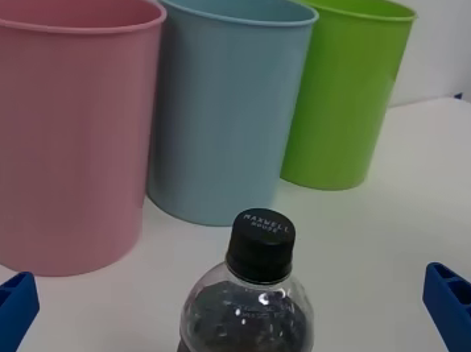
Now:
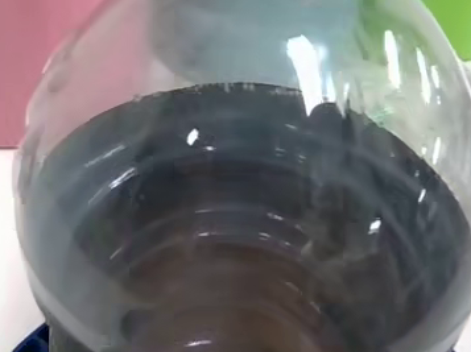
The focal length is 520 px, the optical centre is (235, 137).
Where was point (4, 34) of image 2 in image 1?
[69, 211]
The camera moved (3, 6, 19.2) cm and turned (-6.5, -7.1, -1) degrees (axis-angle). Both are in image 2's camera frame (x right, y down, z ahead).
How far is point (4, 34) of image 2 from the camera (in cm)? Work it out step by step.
Match in image 1: (69, 211)
Lens distortion: small
Corrected for the turn = (69, 211) rotated by (6.5, 7.1, 1) degrees = (138, 148)
Disparity in x = 138 - 4 = 134 px
Pixels from centre = 138 - 235 = -97 px
Depth = (focal length * move right - pixels from centre * move ahead) / disparity = (520 * 3 - (-97) * 19.2) / 134 = (1560 - (-1862.4)) / 134 = 3422.4 / 134 = 25.5 cm
